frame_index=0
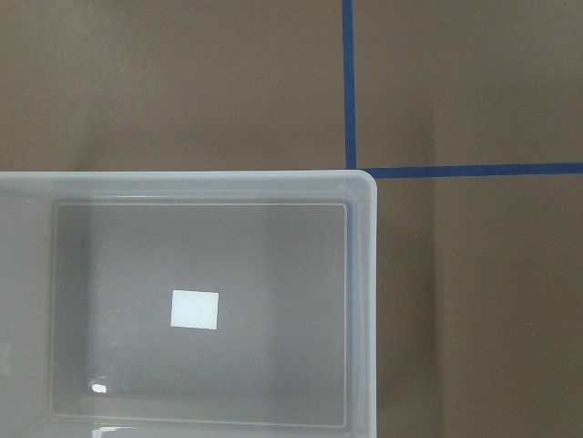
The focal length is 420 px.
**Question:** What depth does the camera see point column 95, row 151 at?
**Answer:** 425 mm.

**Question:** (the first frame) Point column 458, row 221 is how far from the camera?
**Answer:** 399 mm.

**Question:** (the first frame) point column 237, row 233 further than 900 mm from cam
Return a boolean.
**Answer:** False

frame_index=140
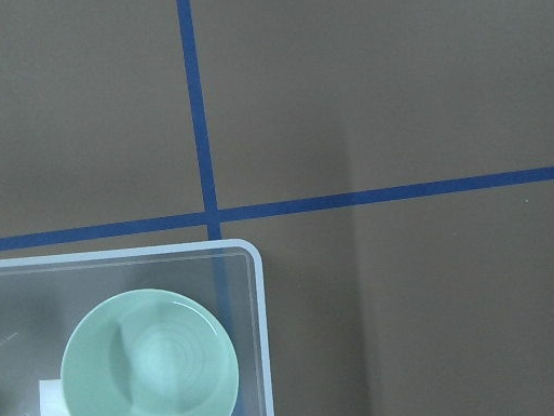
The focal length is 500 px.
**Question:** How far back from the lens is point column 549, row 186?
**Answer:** 384 mm.

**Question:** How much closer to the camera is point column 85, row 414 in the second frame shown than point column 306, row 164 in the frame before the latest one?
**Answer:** 57 mm.

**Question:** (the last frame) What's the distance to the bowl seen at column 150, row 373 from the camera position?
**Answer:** 386 mm.

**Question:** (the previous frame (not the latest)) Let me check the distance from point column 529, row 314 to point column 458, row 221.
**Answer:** 108 mm.

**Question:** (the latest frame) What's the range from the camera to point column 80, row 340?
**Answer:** 355 mm.

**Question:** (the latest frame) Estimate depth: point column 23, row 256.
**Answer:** 390 mm.

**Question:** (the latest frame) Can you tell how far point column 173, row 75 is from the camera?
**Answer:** 389 mm.

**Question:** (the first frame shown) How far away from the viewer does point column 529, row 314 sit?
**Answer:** 391 mm.

